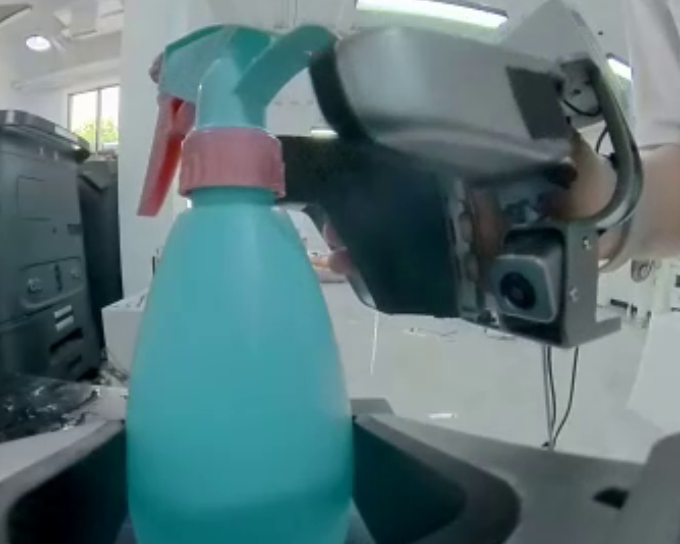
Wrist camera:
The camera's distance to the spot at pixel (359, 263) comes out to 5.6 inches.
The spot at pixel (96, 117) and the spot at pixel (408, 298) differ in depth, and the closer of them is the spot at pixel (408, 298).
The spot at pixel (117, 31) has a depth from the camera of 141.5 inches.
Looking through the camera, the spot at pixel (237, 239) is about 3.4 inches away.
The camera sees the spot at pixel (108, 373) at a depth of 22.8 inches.
Looking through the camera, the spot at pixel (294, 457) is about 3.3 inches away.
Between the spot at pixel (117, 31) and the spot at pixel (237, 239), the distance is 260.4 inches.
